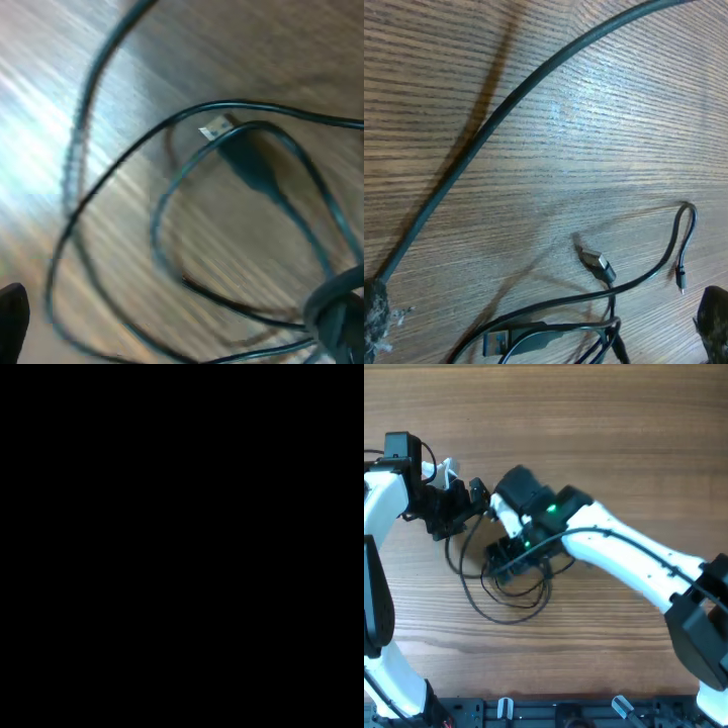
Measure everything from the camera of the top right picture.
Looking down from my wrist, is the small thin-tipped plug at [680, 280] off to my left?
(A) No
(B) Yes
A
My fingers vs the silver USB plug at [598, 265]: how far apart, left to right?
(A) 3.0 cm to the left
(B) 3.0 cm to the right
B
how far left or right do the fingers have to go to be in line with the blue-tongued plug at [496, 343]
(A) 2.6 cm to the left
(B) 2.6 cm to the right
A
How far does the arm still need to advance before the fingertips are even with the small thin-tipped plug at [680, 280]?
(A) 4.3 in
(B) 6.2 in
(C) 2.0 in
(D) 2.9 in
B
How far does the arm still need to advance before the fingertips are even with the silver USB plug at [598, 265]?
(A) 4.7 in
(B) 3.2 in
B
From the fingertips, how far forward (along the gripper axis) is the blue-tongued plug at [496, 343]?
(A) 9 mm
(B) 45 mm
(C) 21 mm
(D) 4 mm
B
